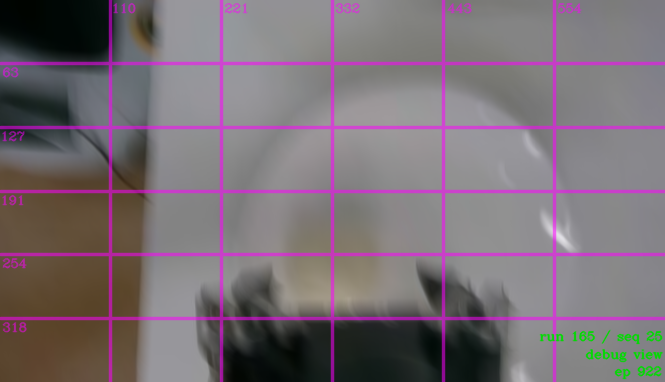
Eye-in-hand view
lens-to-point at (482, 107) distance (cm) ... 31.6
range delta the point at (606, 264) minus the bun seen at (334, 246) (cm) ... 4.9
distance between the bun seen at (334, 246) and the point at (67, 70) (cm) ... 76.3
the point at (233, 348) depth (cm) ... 14.1
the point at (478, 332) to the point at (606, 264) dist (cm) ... 31.2
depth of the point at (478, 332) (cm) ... 14.4
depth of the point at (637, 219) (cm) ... 36.6
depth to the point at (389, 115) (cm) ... 30.7
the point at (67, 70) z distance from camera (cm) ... 73.9
